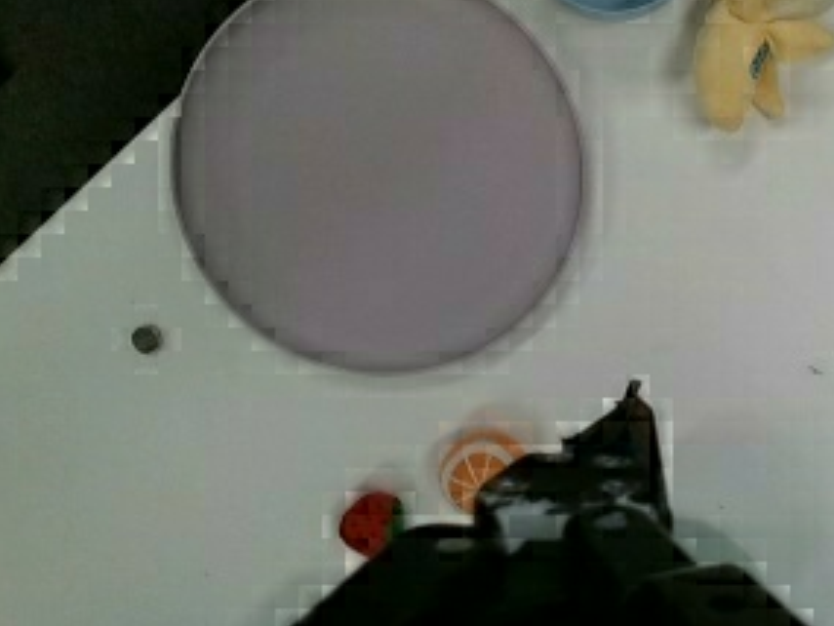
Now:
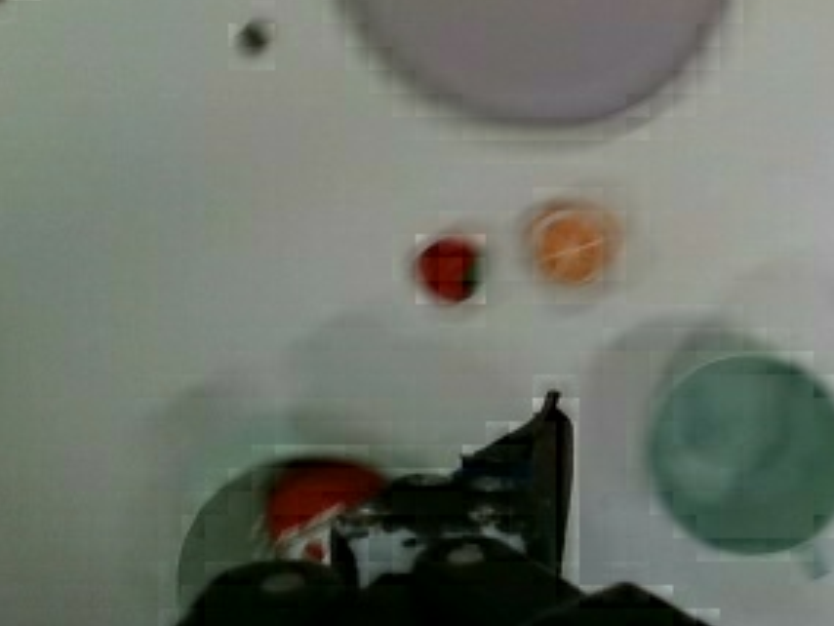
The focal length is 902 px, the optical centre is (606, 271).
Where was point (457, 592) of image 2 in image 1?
on the gripper
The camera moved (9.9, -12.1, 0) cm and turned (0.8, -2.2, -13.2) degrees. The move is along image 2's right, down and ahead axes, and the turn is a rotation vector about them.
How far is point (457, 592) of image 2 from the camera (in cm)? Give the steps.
Match in image 1: it moves with the camera, so can't triangulate
Depth ≈ 9.5 cm
